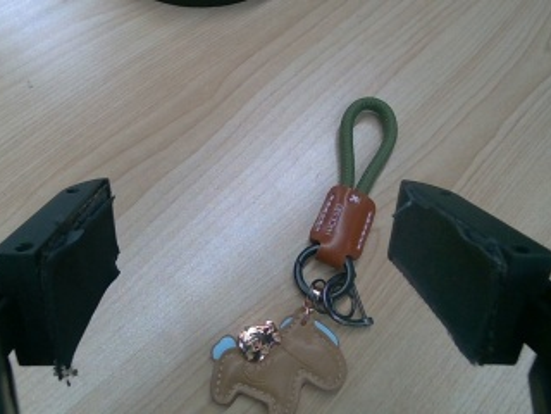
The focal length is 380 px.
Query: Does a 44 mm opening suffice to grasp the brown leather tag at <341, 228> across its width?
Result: yes
